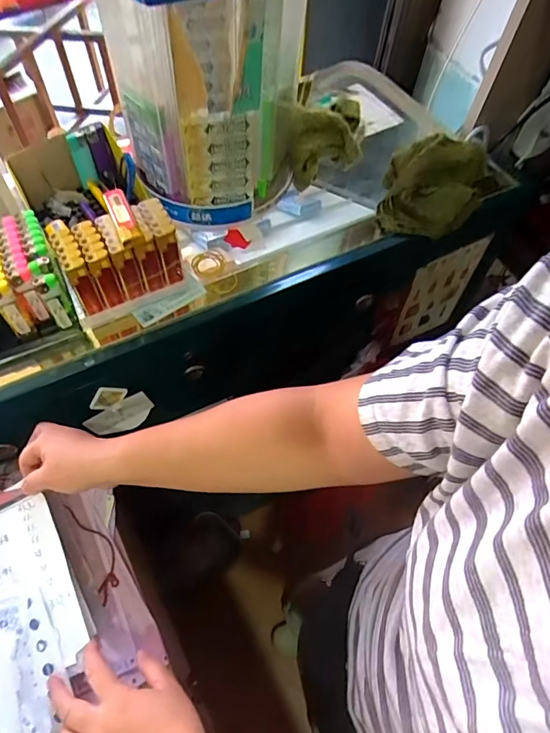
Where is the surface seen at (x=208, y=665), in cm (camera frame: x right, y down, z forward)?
(-17.5, 79.8, 104.1)

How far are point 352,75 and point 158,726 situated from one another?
0.978 m

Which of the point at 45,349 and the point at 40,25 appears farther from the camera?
the point at 40,25

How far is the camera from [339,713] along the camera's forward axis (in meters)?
0.511

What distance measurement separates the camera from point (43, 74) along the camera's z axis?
2246mm

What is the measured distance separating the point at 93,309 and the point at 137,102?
0.730 ft

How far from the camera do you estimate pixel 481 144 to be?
72.1cm

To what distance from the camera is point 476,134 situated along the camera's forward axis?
2.343 feet

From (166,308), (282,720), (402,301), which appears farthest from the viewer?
(282,720)

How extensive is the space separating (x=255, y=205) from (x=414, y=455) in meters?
0.401

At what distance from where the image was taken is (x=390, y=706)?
12.47 inches

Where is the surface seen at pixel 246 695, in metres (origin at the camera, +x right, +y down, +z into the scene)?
(-0.075, 0.880, 1.046)

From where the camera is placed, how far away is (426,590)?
0.815 feet

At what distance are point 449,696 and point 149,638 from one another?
31.3 cm

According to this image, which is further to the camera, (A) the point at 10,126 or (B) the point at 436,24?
(A) the point at 10,126

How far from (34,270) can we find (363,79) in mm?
671

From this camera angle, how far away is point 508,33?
653 mm

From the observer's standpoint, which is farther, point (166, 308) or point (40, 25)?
point (40, 25)

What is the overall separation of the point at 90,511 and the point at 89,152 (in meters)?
0.451

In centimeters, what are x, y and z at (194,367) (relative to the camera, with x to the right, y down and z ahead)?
(-10.8, 0.6, 56.7)

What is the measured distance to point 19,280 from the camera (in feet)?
1.435

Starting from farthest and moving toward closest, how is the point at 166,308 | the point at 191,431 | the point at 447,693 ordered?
the point at 166,308 → the point at 191,431 → the point at 447,693

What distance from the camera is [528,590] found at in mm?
203
